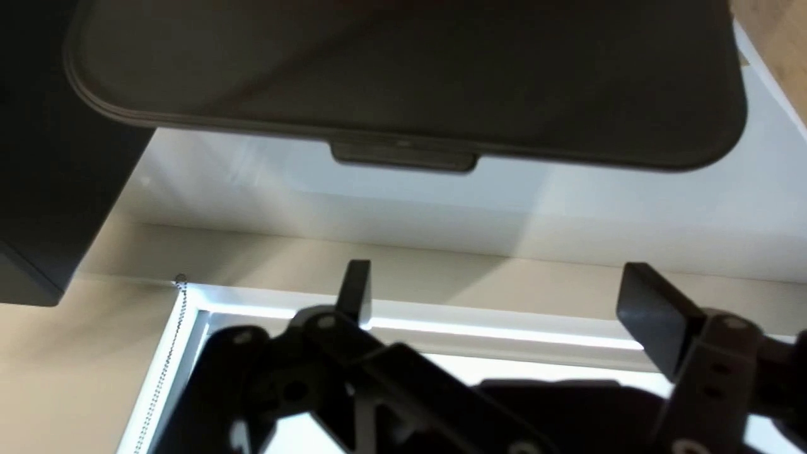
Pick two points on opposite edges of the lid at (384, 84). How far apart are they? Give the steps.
Actual span ≈ 22.4 cm
Edge pixels: (74, 84), (742, 84)
Apparent span = 742 − 74 = 668 px
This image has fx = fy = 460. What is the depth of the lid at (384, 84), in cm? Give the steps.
Depth = focal length × actual span ÷ apparent span = 460 × 22.4 ÷ 668 = 15.4 cm
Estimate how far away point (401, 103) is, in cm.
15.1
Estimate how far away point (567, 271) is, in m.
0.793
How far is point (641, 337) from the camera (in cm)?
14.4
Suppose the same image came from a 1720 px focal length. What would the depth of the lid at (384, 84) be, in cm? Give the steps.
Depth = focal length × actual span ÷ apparent span = 1720 × 22.4 ÷ 668 = 57.7 cm
